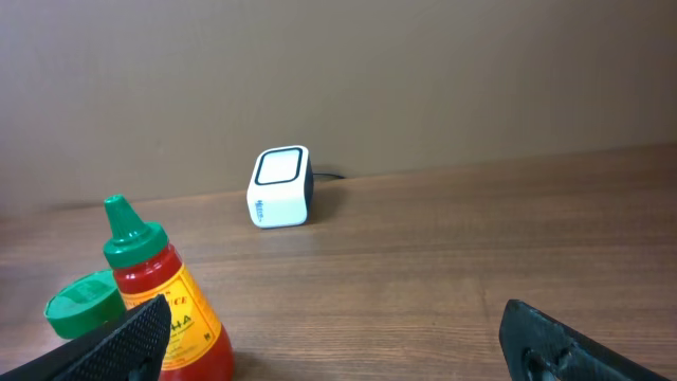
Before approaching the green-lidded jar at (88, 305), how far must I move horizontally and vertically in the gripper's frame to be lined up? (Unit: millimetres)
left 214 mm and down 142 mm
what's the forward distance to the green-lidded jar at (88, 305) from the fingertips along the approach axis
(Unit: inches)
about 6.0 in
